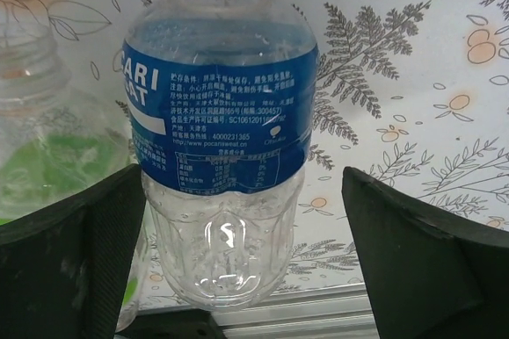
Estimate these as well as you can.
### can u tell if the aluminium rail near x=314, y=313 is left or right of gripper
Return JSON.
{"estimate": "right"}

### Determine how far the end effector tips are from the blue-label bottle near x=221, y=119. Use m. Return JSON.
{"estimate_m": 0.060}

